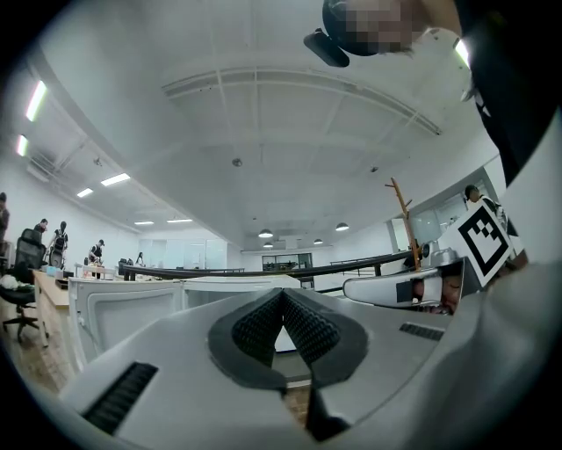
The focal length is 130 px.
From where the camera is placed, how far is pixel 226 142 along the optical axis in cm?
248.8

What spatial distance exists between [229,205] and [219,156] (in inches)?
74.61

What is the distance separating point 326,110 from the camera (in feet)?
6.487

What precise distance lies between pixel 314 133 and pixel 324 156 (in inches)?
29.98

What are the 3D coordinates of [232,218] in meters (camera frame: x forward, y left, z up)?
(4.740, 1.793, 0.209)

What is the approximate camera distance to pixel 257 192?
4.119 metres

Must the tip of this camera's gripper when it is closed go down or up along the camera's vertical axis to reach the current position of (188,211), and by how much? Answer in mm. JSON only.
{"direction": "up", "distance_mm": 311}

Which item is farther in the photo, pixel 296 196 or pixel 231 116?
pixel 296 196

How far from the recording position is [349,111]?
1.935 meters

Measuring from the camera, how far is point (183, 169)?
206.6cm

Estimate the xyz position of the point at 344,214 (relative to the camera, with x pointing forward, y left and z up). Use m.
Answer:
(5.799, -2.962, 0.466)

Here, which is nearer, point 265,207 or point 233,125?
point 233,125

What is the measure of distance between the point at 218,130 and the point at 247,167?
3.839ft

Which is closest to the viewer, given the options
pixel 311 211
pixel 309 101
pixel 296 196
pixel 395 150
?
pixel 309 101

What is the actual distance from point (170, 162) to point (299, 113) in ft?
7.993

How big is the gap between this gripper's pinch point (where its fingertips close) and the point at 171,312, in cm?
47.7

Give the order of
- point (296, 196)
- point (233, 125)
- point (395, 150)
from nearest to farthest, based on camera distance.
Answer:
point (233, 125) → point (395, 150) → point (296, 196)

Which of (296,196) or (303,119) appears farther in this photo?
(296,196)

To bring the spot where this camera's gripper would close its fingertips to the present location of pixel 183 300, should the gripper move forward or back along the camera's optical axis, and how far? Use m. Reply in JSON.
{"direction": "forward", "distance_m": 0.263}

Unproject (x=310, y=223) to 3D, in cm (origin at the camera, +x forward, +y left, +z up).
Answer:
(644.4, -146.1, 1.8)

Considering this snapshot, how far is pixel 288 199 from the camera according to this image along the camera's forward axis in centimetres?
464.2

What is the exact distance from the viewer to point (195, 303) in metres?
0.469

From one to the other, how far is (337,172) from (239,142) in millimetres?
2785

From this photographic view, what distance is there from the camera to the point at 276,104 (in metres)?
1.872

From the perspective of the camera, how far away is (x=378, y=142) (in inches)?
99.88

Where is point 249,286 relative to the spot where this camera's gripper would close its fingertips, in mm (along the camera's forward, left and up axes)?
(310, 113, -157)

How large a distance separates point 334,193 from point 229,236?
4093mm
